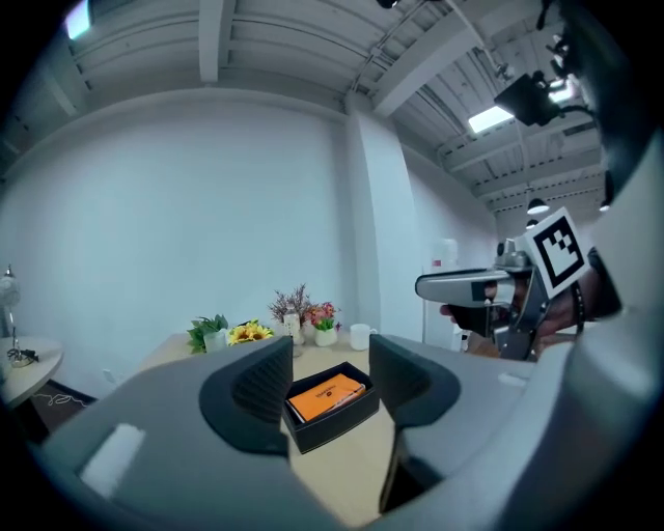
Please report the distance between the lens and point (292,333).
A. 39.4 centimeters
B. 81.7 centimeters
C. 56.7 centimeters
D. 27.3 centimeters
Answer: C
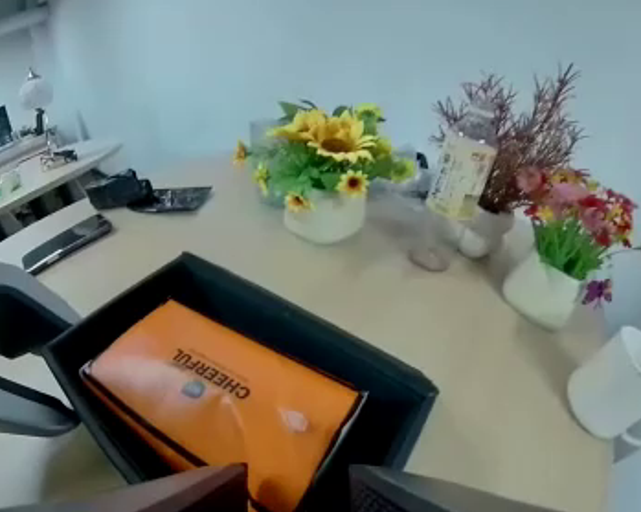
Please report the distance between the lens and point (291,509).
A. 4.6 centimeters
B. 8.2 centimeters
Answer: B
